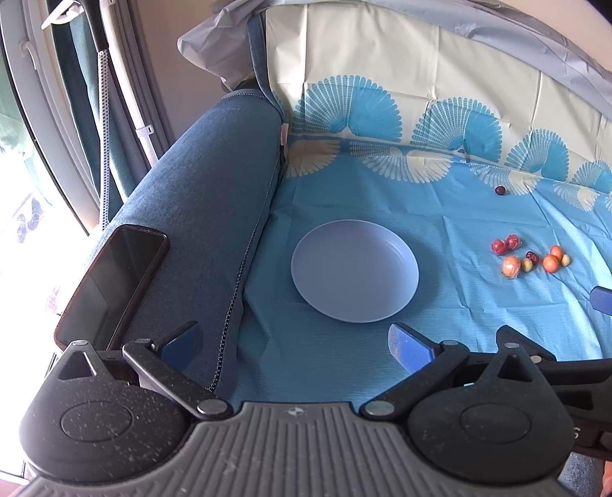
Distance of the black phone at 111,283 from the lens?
Roughly 24.1 cm.
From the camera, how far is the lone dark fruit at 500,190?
Roughly 54.6 cm.
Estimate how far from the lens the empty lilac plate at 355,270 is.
Roughly 42.8 cm.
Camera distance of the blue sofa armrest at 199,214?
Roughly 34.1 cm.
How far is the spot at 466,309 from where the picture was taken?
Roughly 38.1 cm.
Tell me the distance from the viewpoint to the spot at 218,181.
Roughly 39.4 cm.
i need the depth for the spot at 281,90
Roughly 59.2 cm.
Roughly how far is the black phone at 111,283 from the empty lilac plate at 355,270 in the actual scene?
Roughly 33.1 cm.
